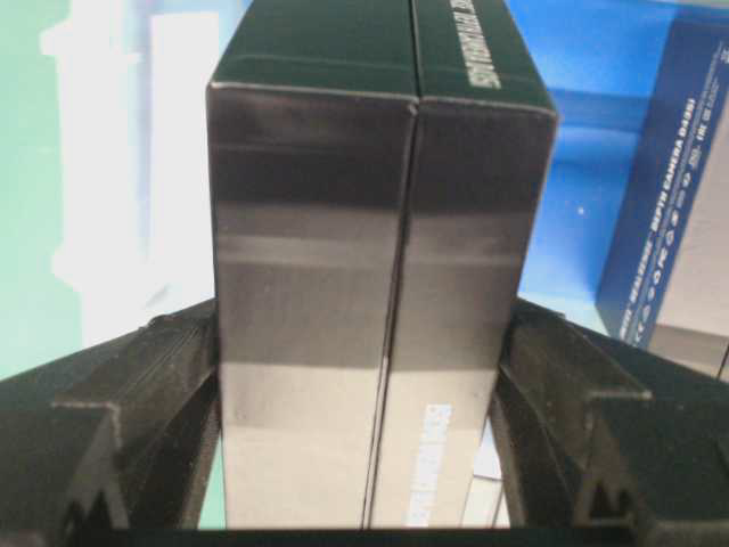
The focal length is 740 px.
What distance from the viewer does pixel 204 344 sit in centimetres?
12.9

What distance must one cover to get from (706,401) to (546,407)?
0.97 inches

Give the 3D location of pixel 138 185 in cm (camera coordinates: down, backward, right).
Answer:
(-3.7, -28.0, -8.3)

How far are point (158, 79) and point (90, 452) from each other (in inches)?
8.79

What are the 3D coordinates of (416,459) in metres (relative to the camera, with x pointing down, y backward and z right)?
(0.035, -0.145, 0.011)

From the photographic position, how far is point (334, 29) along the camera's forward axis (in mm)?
120

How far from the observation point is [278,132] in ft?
0.331

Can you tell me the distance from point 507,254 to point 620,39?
26.4cm

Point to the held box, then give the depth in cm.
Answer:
(377, 285), 11.9 cm

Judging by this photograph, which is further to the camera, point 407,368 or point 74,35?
point 74,35

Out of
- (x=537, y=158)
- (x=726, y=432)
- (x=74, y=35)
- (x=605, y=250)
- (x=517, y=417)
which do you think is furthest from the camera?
(x=605, y=250)

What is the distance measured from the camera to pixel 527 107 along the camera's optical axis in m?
0.100

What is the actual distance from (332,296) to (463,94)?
0.039 meters

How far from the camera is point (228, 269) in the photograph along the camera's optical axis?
114 millimetres

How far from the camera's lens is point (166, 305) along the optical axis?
318 mm

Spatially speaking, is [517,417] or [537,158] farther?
[517,417]

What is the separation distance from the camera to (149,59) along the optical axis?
0.270 metres

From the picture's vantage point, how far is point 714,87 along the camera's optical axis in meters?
0.272
